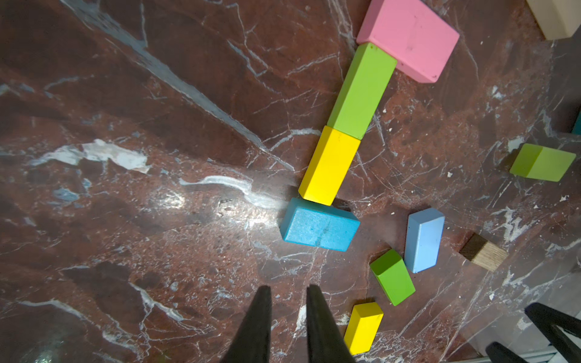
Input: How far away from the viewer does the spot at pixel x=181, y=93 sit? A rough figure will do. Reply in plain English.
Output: Relative to the camera, the spot at pixel x=181, y=93 sits at a depth of 12 centimetres.
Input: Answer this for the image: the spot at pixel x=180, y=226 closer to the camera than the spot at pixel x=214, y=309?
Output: yes
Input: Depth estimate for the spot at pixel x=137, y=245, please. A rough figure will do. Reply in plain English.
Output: From where the picture was taken, the spot at pixel x=137, y=245 is about 14 centimetres away.
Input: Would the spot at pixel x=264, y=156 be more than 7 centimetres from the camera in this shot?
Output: yes
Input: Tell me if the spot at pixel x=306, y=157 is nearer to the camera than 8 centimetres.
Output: no
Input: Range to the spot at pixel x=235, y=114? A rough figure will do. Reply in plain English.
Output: The camera is separated from the spot at pixel x=235, y=114 by 13 centimetres.
